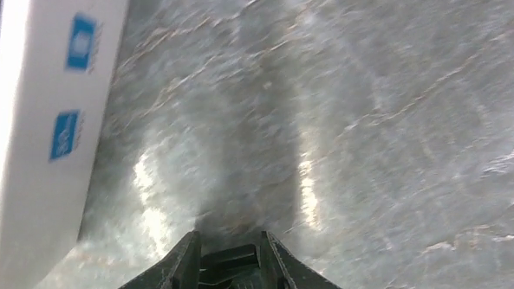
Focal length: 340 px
gap fingertips the white box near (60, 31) - 10 cm.
